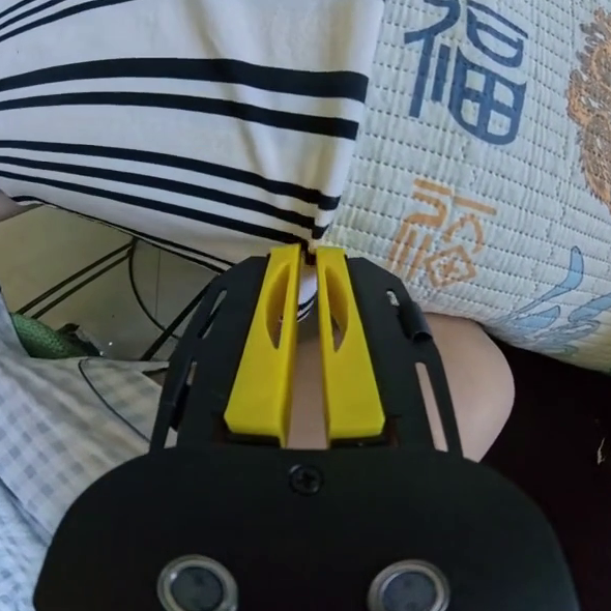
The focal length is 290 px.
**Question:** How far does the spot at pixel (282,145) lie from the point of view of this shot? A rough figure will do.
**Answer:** 14 centimetres

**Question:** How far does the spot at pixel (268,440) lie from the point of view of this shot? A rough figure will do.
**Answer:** 6 centimetres

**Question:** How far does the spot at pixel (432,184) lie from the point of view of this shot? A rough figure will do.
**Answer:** 15 centimetres

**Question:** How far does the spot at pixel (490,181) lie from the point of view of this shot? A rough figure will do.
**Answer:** 14 centimetres

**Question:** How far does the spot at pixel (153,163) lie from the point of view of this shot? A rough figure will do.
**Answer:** 16 centimetres

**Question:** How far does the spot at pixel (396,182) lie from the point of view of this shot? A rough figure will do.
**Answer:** 15 centimetres

